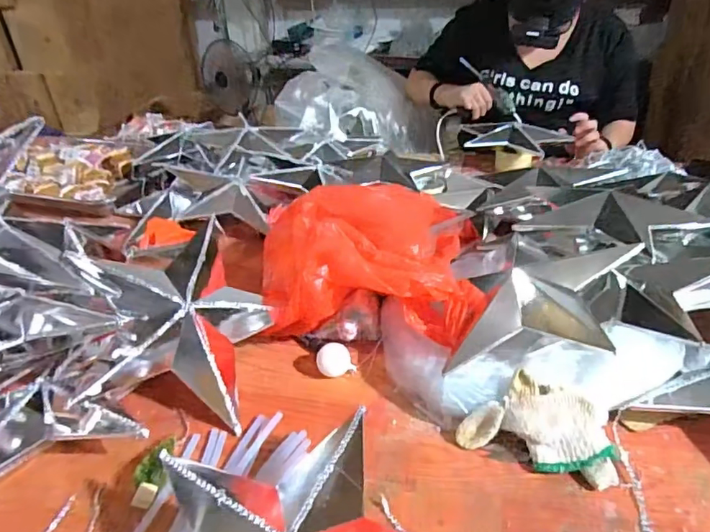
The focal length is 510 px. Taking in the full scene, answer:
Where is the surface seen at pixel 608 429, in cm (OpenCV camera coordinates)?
(24.7, 15.9, 48.7)

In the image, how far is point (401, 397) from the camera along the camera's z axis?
0.574 metres

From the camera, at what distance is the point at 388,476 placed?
486 mm

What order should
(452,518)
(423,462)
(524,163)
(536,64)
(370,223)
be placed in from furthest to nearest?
(536,64) → (524,163) → (370,223) → (423,462) → (452,518)

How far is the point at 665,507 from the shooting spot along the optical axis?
1.448 ft

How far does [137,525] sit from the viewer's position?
468 mm

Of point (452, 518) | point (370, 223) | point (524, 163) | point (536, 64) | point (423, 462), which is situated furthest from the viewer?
point (536, 64)

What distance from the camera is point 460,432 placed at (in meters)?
0.515

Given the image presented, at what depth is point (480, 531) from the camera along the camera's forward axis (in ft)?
1.425

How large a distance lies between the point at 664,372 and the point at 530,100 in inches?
37.71

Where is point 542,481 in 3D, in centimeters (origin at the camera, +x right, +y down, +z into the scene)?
(17.5, 20.2, 47.2)

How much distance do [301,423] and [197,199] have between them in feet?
1.699

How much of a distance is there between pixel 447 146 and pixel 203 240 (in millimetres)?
878

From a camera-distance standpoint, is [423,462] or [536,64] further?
[536,64]

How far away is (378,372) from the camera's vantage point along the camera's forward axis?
61.3cm

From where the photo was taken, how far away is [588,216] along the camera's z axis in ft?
2.127

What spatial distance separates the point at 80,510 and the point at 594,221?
0.643m

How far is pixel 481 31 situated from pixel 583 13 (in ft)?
0.859

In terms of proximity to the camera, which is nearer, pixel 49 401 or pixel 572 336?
pixel 572 336

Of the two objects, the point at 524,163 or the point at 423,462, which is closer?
the point at 423,462

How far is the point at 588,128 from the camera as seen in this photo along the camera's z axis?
3.799 ft

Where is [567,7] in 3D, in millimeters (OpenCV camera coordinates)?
(487, -591, 1146)

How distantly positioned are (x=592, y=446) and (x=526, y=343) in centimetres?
12.4
